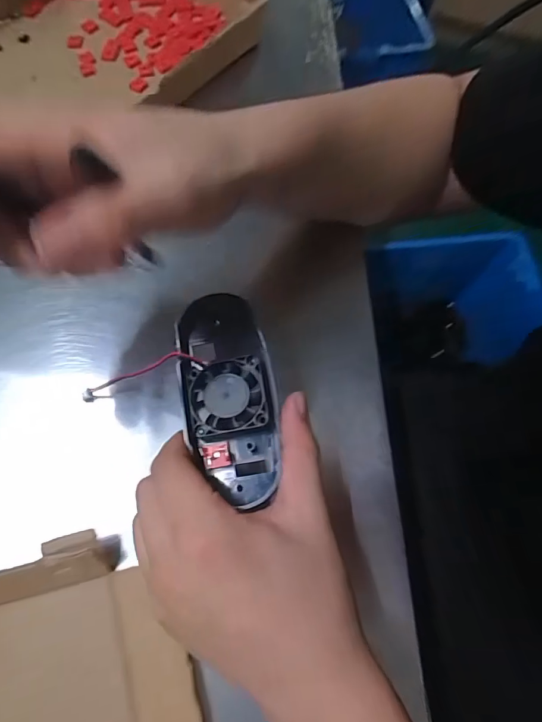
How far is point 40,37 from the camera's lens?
43.6 cm

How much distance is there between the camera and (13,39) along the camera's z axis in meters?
0.43

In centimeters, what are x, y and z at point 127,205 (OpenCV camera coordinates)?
(-5.5, -5.3, 15.6)

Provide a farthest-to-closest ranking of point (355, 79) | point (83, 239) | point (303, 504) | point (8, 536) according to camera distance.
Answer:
point (355, 79) > point (8, 536) > point (303, 504) > point (83, 239)

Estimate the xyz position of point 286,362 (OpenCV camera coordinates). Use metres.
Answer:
(0.006, 0.010, 0.353)

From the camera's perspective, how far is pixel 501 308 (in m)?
1.08

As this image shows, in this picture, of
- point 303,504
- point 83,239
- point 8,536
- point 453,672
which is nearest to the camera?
point 83,239

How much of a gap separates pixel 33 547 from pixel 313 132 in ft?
1.12

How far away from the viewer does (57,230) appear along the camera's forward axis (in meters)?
0.14

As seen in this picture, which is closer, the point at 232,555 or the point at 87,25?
the point at 232,555

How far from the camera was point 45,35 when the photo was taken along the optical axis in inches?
17.21

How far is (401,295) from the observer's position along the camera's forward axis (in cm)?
120.3

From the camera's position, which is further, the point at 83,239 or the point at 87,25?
the point at 87,25

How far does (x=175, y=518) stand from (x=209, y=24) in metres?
0.48

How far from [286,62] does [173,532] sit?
0.58m

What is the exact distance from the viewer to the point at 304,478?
0.18m

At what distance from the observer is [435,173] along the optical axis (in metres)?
0.35

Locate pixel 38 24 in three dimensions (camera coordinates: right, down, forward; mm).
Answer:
(-242, -326, 445)

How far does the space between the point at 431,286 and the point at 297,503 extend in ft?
3.62

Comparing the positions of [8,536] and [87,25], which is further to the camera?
[87,25]

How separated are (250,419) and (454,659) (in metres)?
0.42

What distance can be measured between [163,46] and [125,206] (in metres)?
0.38

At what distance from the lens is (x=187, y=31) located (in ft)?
1.48
